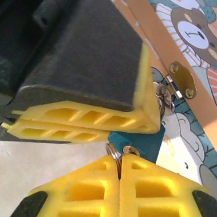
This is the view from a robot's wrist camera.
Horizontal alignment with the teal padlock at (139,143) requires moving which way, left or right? right
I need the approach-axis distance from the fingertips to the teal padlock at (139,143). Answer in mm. 12 mm
